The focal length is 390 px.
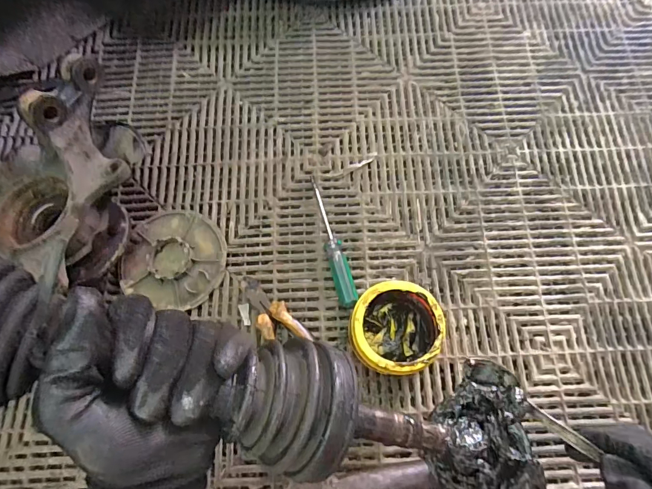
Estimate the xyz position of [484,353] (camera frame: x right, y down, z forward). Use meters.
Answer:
(0.197, 0.136, 0.479)

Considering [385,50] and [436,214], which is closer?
[436,214]

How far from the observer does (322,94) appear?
1.919 feet

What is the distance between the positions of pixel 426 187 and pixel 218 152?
30.3cm

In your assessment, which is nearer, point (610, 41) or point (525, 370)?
point (525, 370)

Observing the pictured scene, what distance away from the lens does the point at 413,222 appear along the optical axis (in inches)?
20.96

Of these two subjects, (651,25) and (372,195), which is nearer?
(372,195)

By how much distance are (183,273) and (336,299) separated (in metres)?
0.200

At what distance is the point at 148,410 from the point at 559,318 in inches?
19.02

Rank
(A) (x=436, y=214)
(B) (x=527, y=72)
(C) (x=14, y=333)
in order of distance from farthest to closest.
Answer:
(B) (x=527, y=72) > (A) (x=436, y=214) > (C) (x=14, y=333)

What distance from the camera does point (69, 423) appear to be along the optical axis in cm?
18.7

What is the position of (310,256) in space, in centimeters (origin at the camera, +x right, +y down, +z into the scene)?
(-2.0, 1.6, 52.2)

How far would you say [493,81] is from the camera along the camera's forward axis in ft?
1.930

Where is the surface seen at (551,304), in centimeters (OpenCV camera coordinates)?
(29.2, 7.8, 49.6)

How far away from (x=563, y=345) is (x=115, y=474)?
19.29 inches

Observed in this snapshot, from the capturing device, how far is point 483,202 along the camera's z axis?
53.8 cm

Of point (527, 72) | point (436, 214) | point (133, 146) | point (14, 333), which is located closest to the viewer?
point (14, 333)

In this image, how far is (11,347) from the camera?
0.183 meters

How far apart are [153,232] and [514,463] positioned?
1.567ft

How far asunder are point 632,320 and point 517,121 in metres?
0.310

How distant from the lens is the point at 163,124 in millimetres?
576

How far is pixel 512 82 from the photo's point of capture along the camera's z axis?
58.8 cm

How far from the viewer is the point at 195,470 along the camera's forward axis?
0.760 feet
